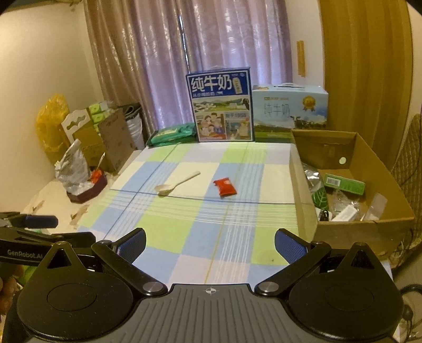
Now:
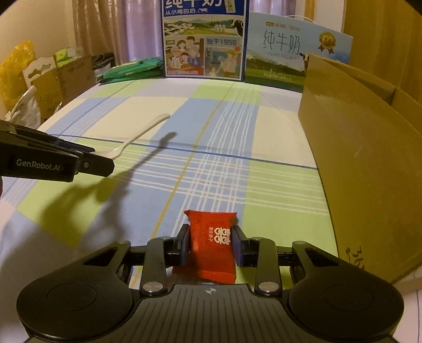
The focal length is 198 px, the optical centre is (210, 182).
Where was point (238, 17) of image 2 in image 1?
[244, 96]
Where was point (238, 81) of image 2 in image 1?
[251, 141]
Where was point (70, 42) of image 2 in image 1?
[96, 90]
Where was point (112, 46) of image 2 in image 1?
[137, 97]
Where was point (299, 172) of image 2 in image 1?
[284, 207]
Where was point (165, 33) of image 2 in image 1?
[195, 110]
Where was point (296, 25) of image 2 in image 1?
[285, 96]
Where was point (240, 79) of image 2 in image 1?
[252, 140]
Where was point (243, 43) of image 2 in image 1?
[250, 114]
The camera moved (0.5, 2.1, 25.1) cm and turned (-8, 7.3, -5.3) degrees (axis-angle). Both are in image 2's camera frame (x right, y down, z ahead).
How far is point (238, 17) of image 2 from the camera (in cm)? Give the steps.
Match in image 1: (244, 96)
Lens distortion: too large to triangulate
Depth by eye ≈ 34.9 cm
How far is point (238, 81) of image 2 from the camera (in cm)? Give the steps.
Match in image 1: (251, 141)
Lens distortion: too large to triangulate
Depth by eye ≈ 47.6 cm
